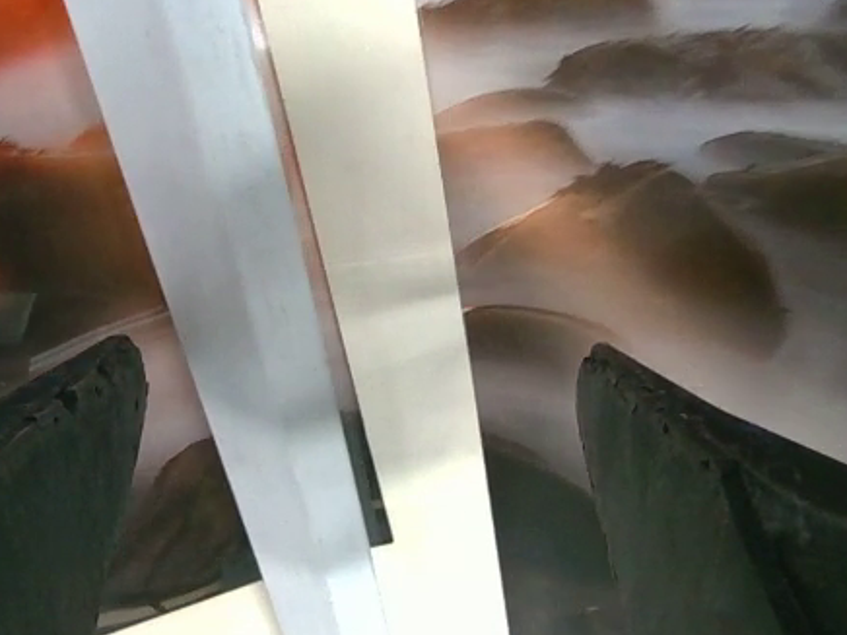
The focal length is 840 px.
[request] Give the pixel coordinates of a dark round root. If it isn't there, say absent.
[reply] absent
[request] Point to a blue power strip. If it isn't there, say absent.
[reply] absent
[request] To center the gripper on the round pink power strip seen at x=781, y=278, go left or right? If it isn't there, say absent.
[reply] absent
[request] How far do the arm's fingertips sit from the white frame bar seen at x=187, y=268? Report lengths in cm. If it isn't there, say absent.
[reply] About 3.3 centimetres from the white frame bar seen at x=187, y=268.
